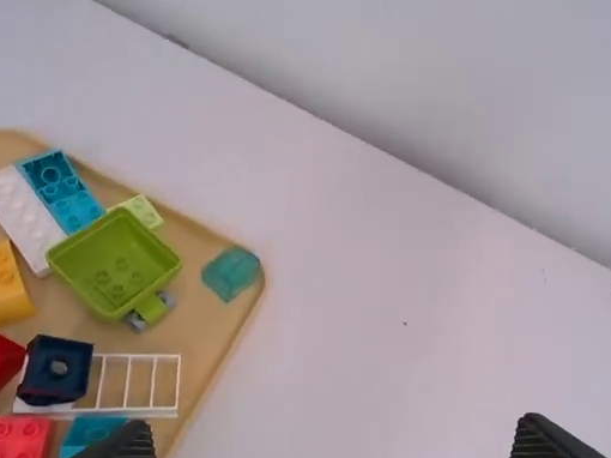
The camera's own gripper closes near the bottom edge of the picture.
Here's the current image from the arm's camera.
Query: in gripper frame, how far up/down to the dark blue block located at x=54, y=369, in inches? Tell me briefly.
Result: Move the gripper 3.8 inches down.
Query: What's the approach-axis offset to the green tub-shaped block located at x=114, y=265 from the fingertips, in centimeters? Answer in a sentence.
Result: The forward distance from the fingertips along the gripper's pointing direction to the green tub-shaped block located at x=114, y=265 is 23.4 centimeters.
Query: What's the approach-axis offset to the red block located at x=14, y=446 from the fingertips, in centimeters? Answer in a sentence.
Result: The forward distance from the fingertips along the gripper's pointing direction to the red block located at x=14, y=446 is 12.8 centimeters.
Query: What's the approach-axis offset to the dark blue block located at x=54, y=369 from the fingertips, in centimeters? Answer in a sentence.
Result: The forward distance from the fingertips along the gripper's pointing direction to the dark blue block located at x=54, y=369 is 14.9 centimeters.
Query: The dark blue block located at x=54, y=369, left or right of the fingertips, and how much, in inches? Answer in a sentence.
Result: The horizontal offset in the image from the tool tip to the dark blue block located at x=54, y=369 is 6.4 inches to the left.
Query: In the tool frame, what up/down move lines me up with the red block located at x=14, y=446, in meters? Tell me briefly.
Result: You'd move 0.137 meters down.
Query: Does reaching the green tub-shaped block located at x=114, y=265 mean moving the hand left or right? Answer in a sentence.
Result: The green tub-shaped block located at x=114, y=265 is positioned to the gripper's left.
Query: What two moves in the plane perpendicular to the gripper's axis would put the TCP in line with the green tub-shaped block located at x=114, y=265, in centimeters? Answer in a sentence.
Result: It's 15.8 centimeters to the left and 7.0 centimeters down in the gripper's frame.
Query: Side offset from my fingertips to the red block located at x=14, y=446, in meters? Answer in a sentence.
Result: Taken left-right from the claw, the red block located at x=14, y=446 is located 0.186 meters to the left.
